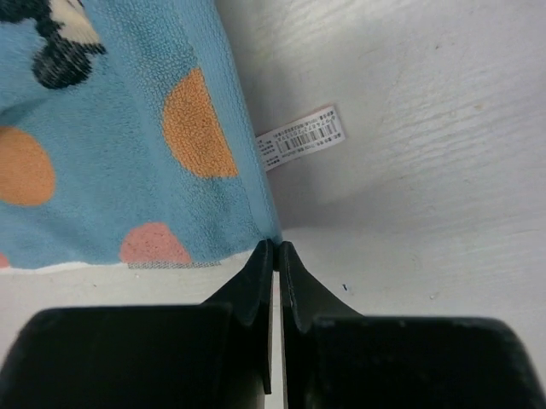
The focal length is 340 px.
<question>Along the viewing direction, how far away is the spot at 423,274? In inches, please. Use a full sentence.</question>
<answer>The depth of the spot at 423,274 is 6.3 in.</answer>
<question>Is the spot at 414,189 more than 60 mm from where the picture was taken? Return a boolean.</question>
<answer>True</answer>
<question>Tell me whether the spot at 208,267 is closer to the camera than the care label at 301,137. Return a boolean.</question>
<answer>False</answer>
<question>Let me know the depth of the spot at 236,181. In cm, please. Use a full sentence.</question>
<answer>The spot at 236,181 lies at roughly 14.6 cm from the camera.</answer>
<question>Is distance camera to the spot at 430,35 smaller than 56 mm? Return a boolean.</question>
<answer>False</answer>
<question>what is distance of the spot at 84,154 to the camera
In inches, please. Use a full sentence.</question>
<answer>The spot at 84,154 appears at a camera distance of 6.4 in.</answer>
